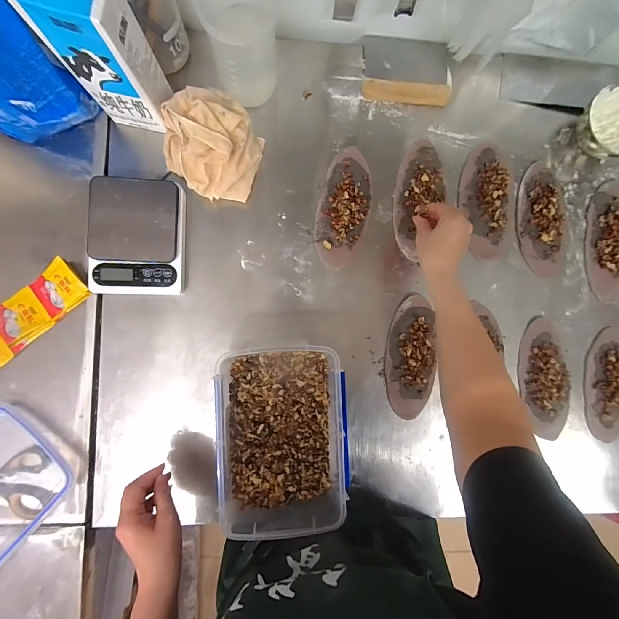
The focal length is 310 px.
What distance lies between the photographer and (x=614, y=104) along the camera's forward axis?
1.724ft

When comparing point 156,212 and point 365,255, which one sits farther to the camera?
point 365,255

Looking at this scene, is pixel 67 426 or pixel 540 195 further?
pixel 540 195

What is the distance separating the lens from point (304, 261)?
51.9cm

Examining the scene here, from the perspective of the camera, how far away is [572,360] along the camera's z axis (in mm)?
545

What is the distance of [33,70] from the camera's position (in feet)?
1.284

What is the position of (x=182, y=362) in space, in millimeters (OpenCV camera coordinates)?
(-203, 85, 499)

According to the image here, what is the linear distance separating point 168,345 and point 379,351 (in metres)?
0.344

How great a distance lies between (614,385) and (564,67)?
58.5 centimetres

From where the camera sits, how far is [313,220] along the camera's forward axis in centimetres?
52.0

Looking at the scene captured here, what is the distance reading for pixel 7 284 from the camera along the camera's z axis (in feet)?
1.558

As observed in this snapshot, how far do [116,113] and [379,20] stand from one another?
0.438 m

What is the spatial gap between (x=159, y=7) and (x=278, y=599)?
0.716 metres

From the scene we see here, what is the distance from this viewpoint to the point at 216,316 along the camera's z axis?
19.92 inches

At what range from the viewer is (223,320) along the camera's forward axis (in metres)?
0.508

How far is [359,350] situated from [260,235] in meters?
0.253

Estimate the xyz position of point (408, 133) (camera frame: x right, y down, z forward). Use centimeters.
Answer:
(16.8, -29.9, 53.2)

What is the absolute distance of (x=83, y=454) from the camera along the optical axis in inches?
18.80

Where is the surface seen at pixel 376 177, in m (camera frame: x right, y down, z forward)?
(0.113, -0.223, 0.529)

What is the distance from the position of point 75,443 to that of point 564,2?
970 millimetres

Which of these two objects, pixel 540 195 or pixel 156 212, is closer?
pixel 156 212
